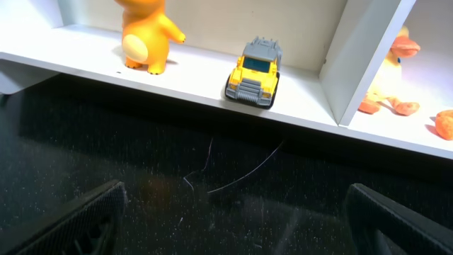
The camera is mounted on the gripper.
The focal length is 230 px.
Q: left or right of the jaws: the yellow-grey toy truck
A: right
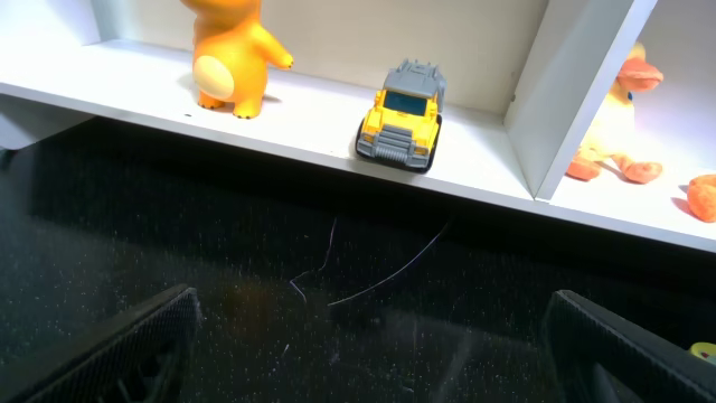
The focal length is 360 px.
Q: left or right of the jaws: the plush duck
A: right
